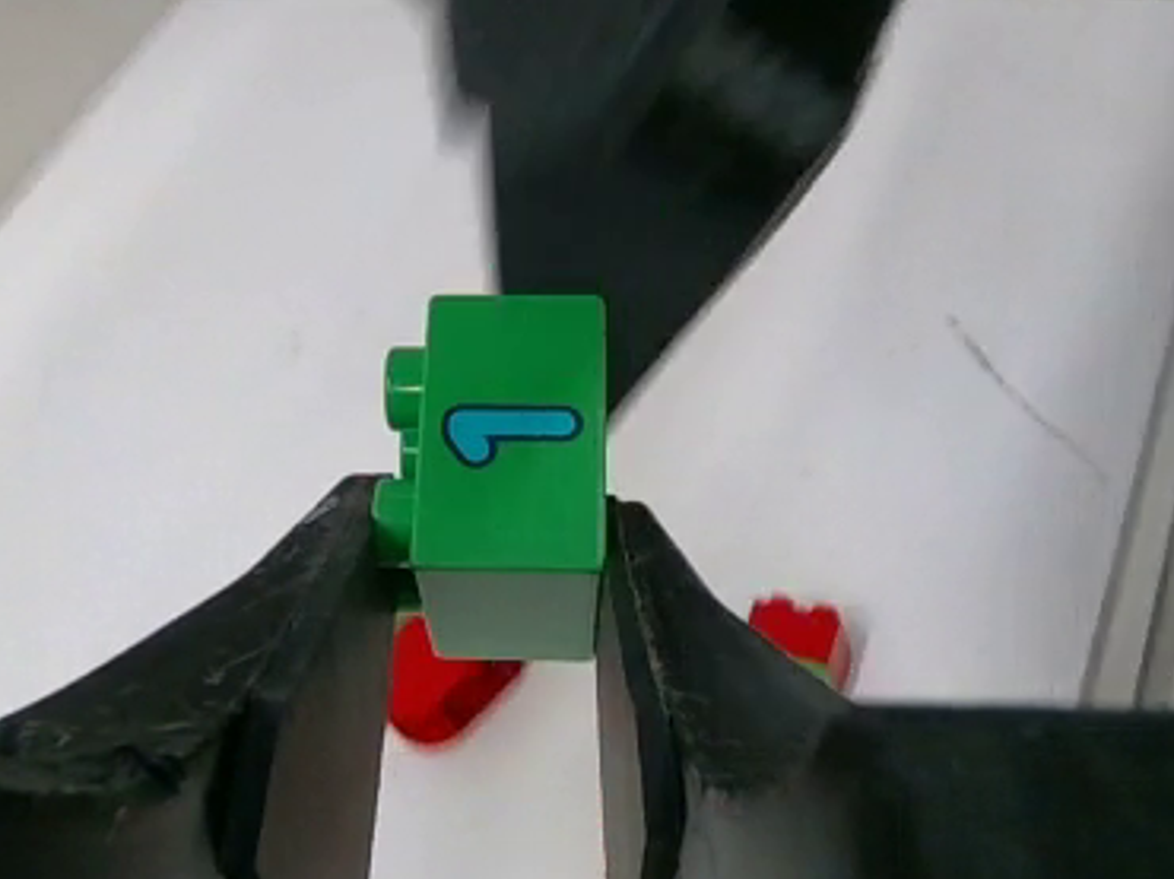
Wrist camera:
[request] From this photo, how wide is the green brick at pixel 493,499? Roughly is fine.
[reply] 2 centimeters
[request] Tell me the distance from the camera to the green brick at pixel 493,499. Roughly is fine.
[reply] 12 centimeters
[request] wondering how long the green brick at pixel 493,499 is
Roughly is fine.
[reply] 4 centimeters
